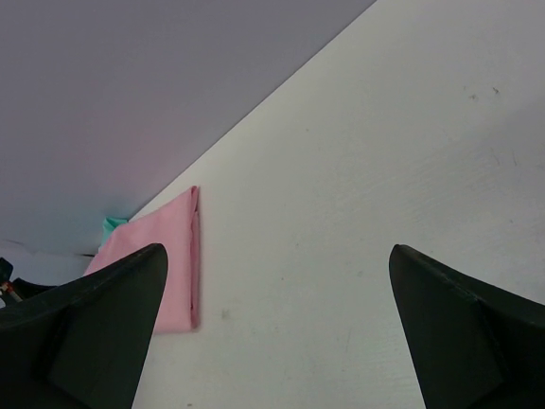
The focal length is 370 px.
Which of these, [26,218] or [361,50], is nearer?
[361,50]

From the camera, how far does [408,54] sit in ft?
1.113

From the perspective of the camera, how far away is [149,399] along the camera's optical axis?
552mm

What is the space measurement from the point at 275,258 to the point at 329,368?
12.9 cm

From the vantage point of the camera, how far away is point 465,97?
0.948ft

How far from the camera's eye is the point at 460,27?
1.002ft

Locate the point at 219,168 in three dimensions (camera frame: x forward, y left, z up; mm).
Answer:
(546, 77, 52)

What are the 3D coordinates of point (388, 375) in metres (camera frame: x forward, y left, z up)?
(0.286, -0.090, -0.132)

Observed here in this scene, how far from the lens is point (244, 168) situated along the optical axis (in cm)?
49.9

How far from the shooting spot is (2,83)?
417 mm

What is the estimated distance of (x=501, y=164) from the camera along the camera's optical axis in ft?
0.847

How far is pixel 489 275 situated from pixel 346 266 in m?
0.121

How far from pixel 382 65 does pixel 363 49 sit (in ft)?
0.122

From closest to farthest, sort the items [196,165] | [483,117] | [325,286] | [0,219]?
1. [483,117]
2. [325,286]
3. [196,165]
4. [0,219]

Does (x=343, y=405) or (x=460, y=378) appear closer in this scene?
(x=460, y=378)

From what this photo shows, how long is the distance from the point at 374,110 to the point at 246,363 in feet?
0.978

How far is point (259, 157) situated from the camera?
47.8 cm

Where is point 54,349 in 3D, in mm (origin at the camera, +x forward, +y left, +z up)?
(78, 46, -30)

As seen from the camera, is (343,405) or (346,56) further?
(346,56)

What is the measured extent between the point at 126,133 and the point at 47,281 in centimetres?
48.9

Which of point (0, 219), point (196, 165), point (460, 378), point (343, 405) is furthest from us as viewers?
point (0, 219)

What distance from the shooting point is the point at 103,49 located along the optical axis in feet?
1.301

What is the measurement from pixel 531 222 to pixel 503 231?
17 millimetres
